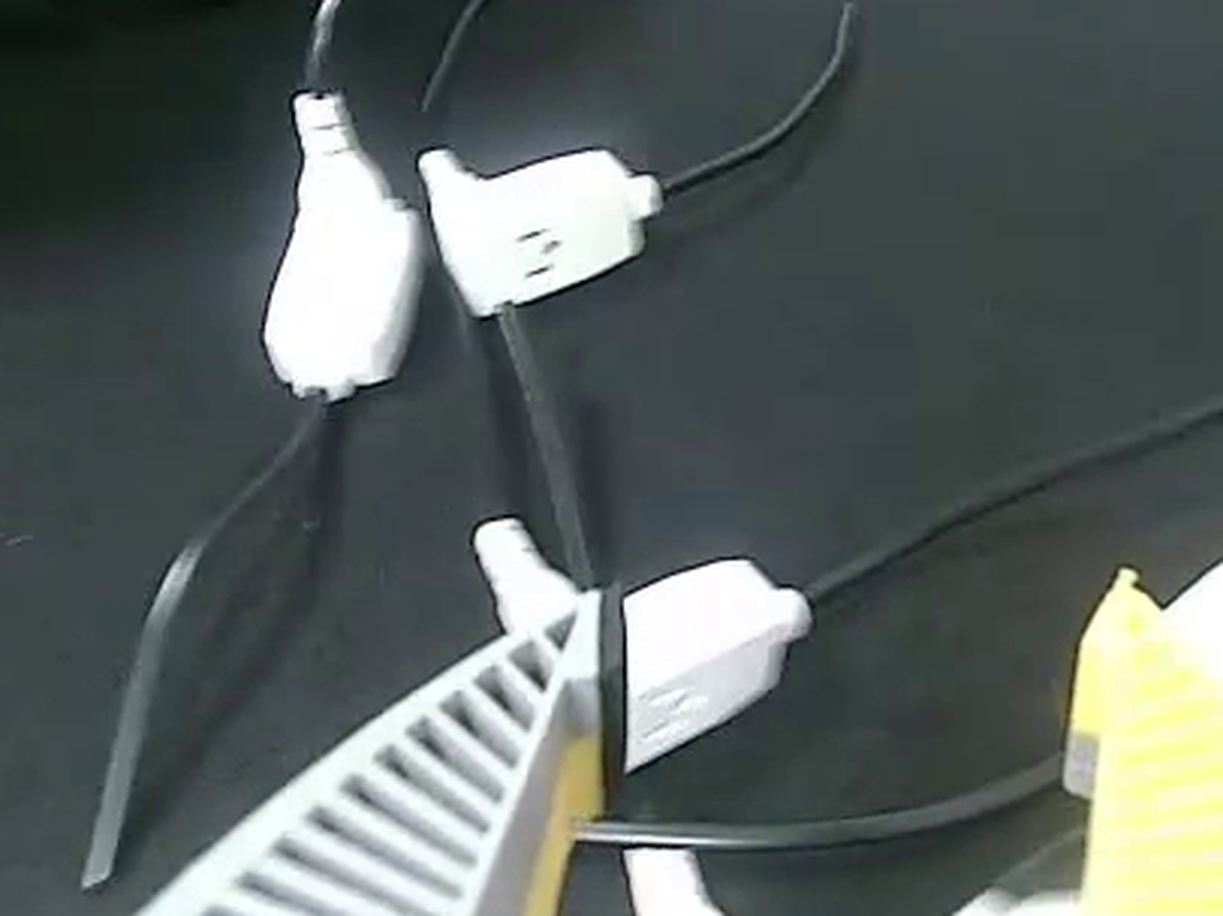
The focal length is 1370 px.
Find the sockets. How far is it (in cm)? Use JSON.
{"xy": [534, 230], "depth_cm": 34.4}
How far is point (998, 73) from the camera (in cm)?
39.6
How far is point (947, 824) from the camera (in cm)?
26.6
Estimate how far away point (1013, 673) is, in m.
0.284
